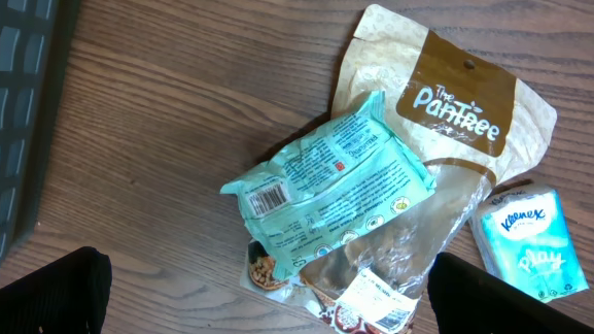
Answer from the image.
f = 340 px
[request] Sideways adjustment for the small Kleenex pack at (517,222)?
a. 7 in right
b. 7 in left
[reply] a.
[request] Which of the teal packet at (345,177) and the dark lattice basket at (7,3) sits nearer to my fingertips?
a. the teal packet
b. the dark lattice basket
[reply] a.
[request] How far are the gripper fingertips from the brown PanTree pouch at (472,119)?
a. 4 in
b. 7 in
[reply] b.
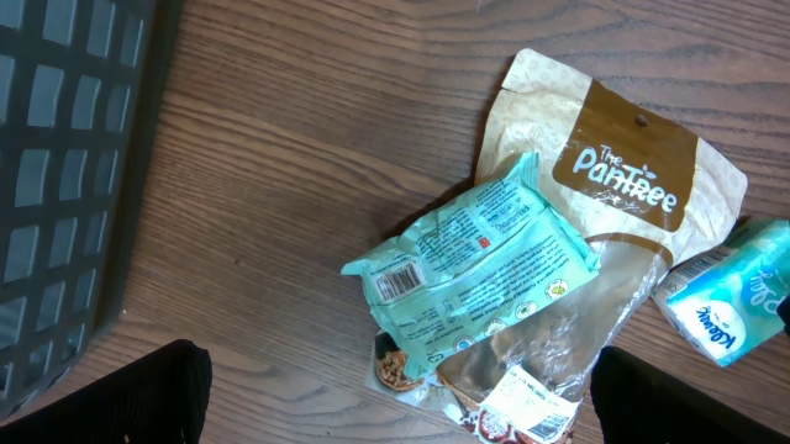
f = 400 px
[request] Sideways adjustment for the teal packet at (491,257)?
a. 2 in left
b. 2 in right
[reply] b.
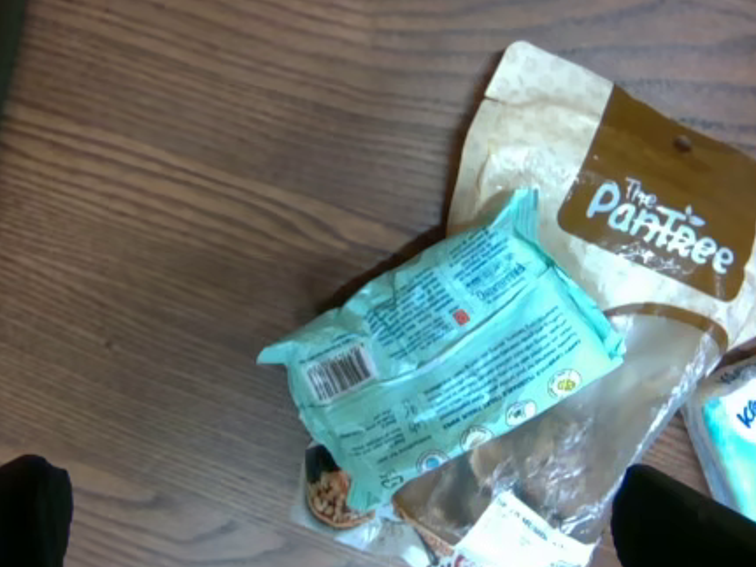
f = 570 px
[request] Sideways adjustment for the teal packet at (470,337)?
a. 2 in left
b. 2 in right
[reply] b.
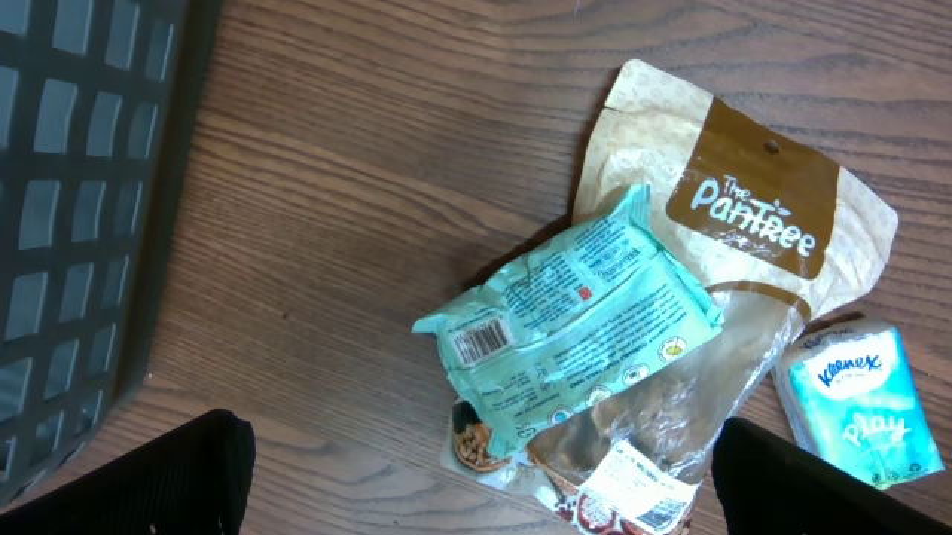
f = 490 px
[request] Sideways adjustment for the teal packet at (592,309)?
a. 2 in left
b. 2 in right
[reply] b.
